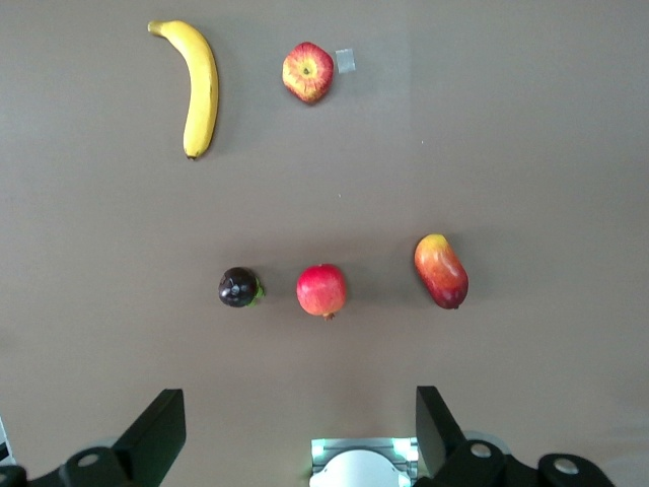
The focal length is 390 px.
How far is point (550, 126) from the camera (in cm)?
56.9
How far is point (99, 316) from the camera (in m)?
0.68
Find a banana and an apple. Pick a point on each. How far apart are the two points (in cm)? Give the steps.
Banana: at (184, 36), depth ≈ 53.0 cm
Apple: at (307, 70), depth ≈ 51.3 cm
Offset across the image ≈ 17.8 cm
Depth offset = 53.0 − 51.3 = 1.7 cm
Straight-line distance = √(offset across the image² + depth offset²) = √(17.8² + 1.7²) = 17.9 cm
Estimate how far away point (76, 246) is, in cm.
64.4
